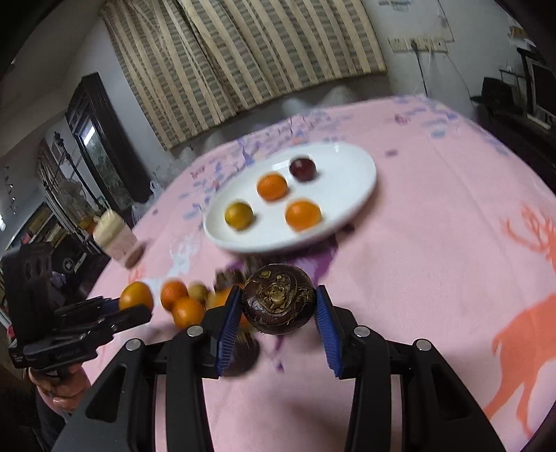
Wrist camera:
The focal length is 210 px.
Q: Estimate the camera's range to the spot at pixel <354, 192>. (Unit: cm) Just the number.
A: 25.9
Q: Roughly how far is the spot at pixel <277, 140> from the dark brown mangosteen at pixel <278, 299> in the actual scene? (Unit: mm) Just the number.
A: 536
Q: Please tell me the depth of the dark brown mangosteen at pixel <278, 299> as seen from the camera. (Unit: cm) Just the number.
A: 10.8
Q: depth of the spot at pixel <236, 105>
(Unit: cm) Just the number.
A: 94.1
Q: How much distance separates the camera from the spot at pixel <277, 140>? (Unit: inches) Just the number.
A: 21.8
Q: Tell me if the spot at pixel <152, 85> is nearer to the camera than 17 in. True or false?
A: False
